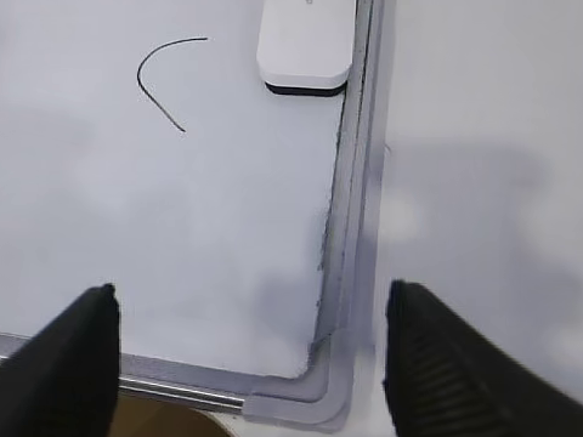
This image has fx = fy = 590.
Which is the far one, point 326,260 or point 487,433?
Answer:
point 326,260
Which is the far one, point 79,357 or point 39,271?
Answer:
point 39,271
Which is the far one, point 559,396 or point 482,302?
Answer:
point 482,302
What distance separates point 159,362 from the camera? A rough figure will do.
Answer:
around 31 centimeters
Not the pixel distance, the real one: how far is point 326,260 from point 487,433? A rough figure will do.
Answer:
around 26 centimeters
For the log: distance between point 159,362 and point 559,396? A rough figure will do.
Answer:
around 25 centimeters
Estimate the true distance between point 482,302 and point 39,271. A rough figure will do.
Answer:
around 25 centimeters
